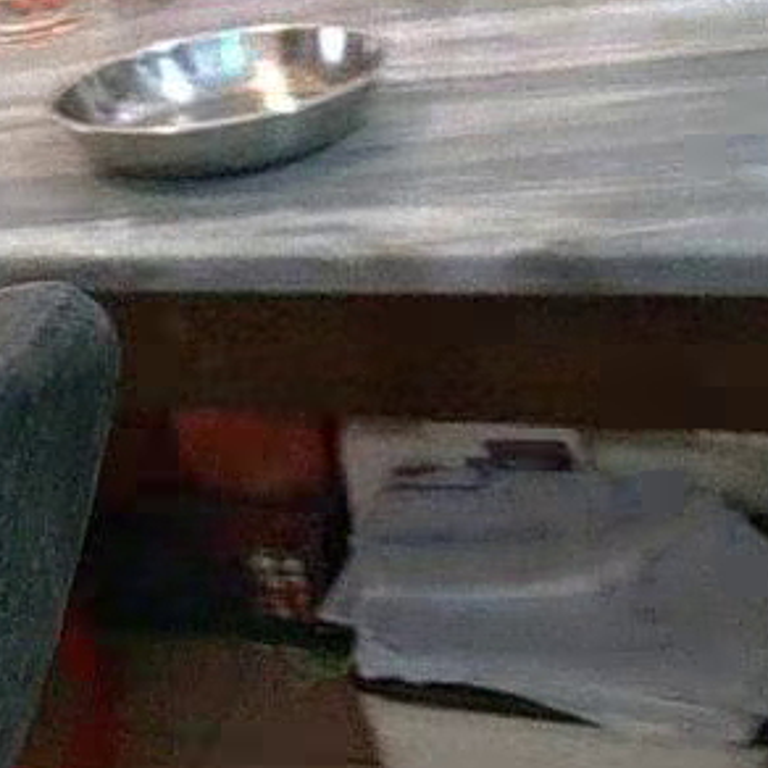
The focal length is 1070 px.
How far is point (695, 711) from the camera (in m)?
0.739
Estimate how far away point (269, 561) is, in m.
1.109
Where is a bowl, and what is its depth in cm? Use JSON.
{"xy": [214, 96], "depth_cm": 51.4}
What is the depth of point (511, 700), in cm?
78.4
